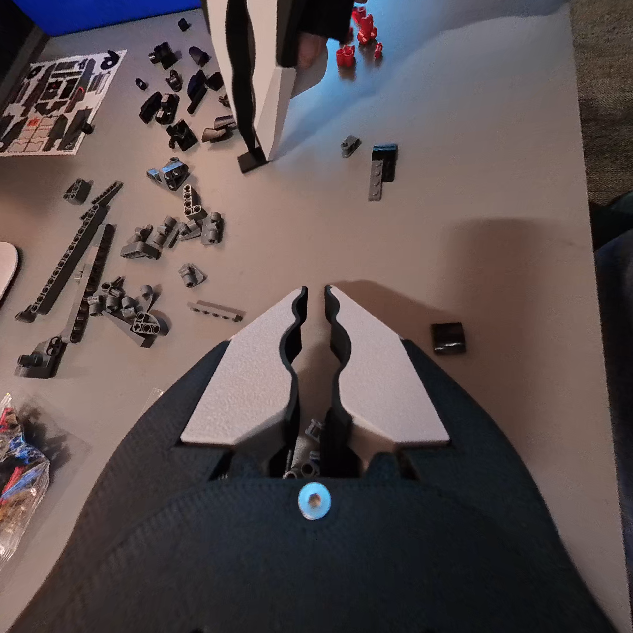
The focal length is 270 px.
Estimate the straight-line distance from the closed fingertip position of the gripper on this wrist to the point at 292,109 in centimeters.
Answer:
18.0

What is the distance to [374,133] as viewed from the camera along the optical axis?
20.3cm

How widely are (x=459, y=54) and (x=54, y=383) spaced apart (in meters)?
0.40

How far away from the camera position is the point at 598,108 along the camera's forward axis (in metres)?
0.96

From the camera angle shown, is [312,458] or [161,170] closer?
[312,458]

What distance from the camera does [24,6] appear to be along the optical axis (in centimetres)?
32.2

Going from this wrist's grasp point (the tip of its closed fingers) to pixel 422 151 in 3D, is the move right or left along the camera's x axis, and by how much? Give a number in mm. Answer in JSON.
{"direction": "right", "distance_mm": 75}

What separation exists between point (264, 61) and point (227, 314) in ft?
0.50

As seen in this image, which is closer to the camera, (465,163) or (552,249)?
(552,249)

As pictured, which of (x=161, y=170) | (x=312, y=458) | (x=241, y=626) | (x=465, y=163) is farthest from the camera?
(x=161, y=170)

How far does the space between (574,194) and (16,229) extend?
45.8cm

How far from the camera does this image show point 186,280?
191mm

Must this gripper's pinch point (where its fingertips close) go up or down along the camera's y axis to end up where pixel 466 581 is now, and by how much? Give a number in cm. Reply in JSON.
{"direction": "down", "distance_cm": 5.6}

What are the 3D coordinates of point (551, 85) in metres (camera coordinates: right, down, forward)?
(0.161, -0.159, 0.183)

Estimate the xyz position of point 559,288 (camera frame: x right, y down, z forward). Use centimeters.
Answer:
(13.5, -1.5, 14.7)

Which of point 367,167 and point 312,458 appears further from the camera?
point 367,167

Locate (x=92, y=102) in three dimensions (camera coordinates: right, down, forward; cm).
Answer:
(-24.5, -23.5, 29.1)

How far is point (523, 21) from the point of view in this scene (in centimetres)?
20.2

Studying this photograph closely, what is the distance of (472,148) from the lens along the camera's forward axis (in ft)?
0.60

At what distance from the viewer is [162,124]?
0.844 feet

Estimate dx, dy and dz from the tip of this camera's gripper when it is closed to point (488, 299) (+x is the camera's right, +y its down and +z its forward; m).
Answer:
(0.099, 0.005, 0.002)

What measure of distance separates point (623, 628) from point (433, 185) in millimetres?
231

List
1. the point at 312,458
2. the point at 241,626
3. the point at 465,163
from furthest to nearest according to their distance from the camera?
the point at 465,163, the point at 312,458, the point at 241,626

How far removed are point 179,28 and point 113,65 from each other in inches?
3.48

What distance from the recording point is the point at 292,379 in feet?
0.26

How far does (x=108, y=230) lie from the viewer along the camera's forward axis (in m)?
0.23

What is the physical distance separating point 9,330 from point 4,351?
0.02 meters
